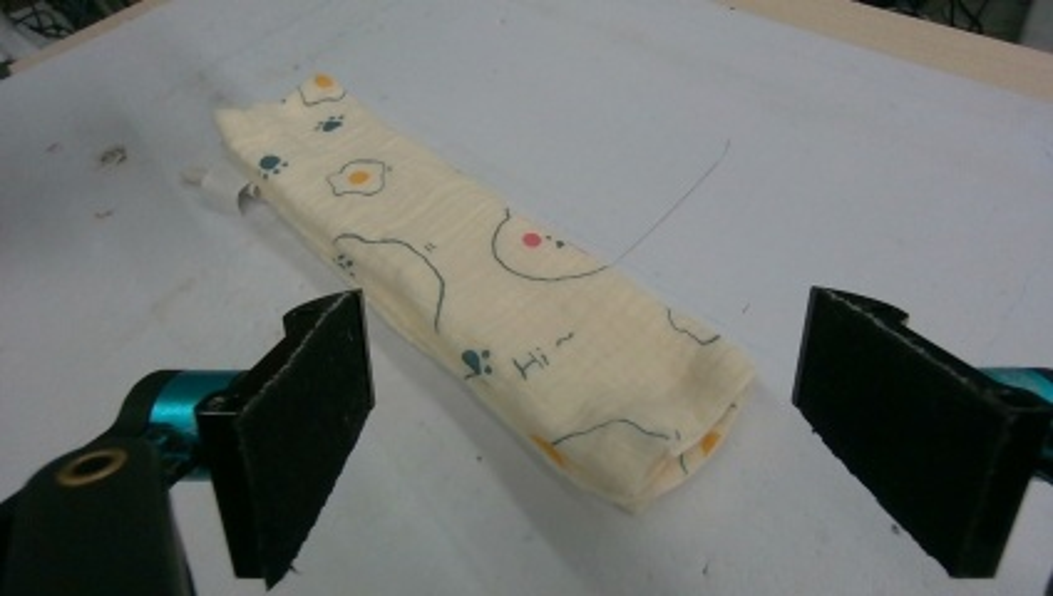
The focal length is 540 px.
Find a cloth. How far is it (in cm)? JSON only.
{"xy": [604, 376], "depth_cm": 18.4}
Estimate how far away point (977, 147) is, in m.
0.248
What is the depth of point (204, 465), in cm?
6.7
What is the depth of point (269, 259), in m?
0.266
